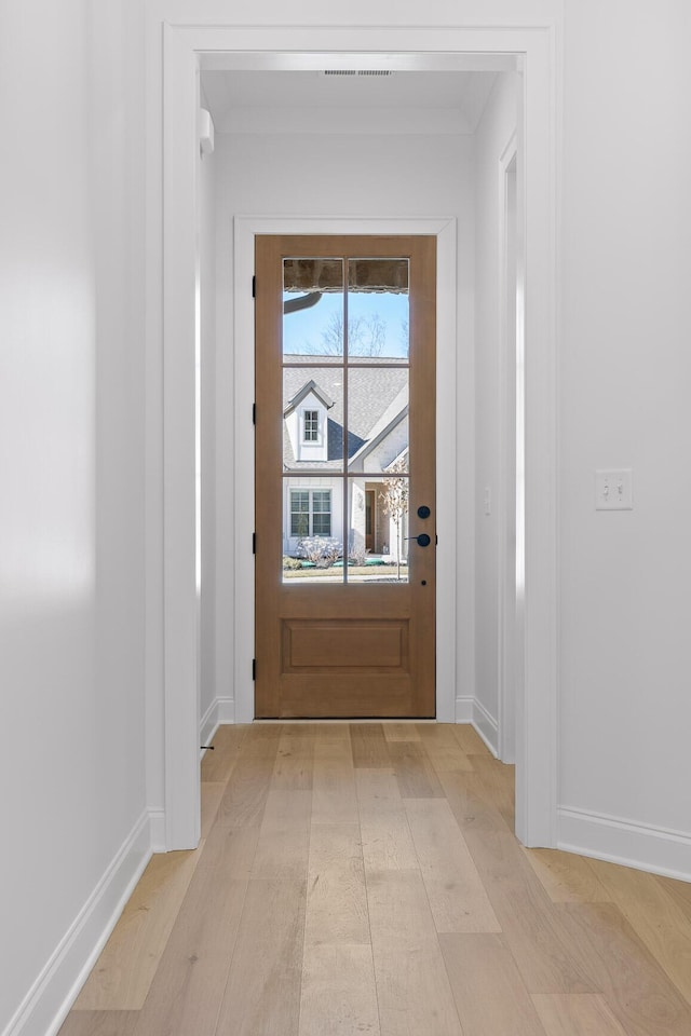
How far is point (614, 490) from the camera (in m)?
2.547
